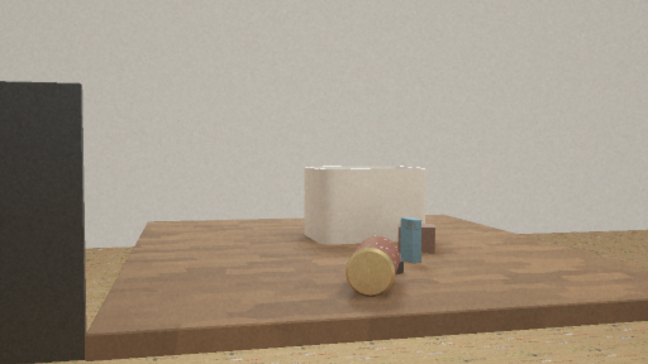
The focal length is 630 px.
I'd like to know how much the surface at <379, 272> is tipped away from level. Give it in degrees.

90

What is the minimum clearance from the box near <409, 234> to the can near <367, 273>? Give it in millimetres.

137

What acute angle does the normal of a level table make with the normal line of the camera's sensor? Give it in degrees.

87

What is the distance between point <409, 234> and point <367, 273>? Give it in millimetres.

272

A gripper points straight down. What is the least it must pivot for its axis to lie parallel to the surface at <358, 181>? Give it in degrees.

0

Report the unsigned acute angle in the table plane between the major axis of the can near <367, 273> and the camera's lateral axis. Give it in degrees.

80

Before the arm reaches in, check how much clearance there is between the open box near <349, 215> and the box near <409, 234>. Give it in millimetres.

195

